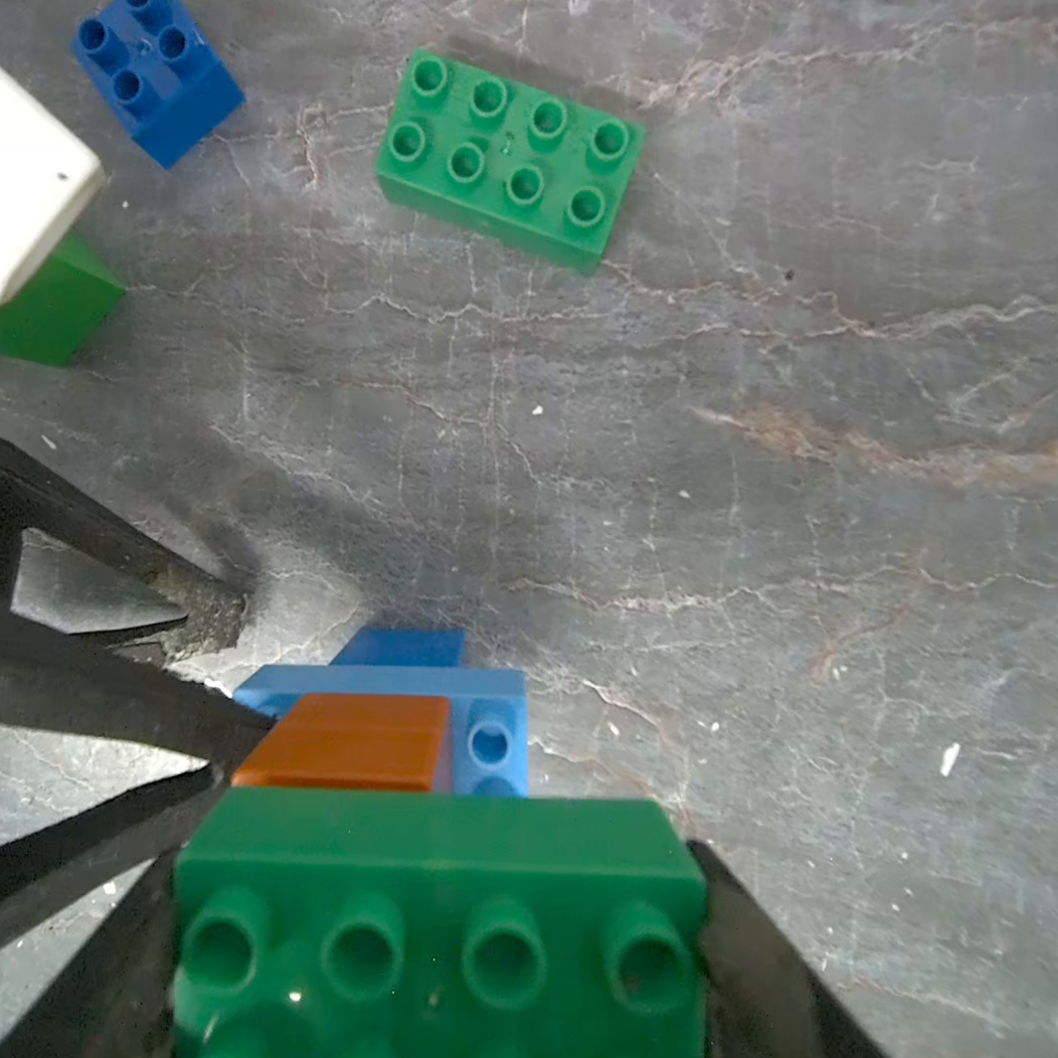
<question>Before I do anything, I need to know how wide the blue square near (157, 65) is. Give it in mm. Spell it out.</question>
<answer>thirty-one millimetres</answer>
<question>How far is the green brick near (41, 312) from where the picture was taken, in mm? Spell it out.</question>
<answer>one hundred eighty-five millimetres</answer>
